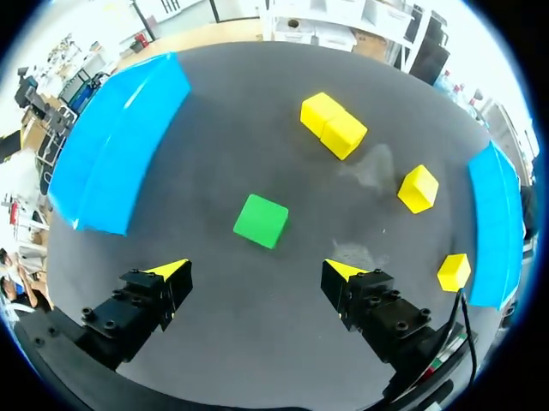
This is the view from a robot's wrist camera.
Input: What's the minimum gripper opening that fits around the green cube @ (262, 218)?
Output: 2.9 cm
